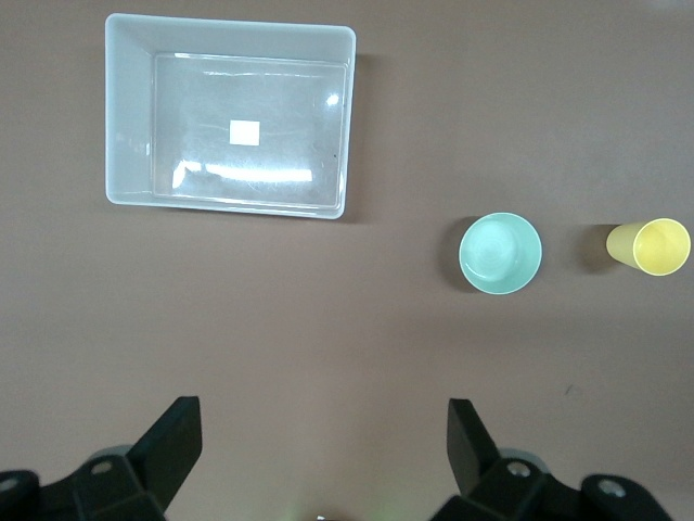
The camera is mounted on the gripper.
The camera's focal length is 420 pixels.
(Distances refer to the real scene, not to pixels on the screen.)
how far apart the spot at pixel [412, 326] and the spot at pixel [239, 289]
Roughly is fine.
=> ~0.28 m
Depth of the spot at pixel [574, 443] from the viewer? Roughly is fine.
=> ~0.67 m
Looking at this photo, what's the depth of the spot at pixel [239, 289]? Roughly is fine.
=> ~0.66 m
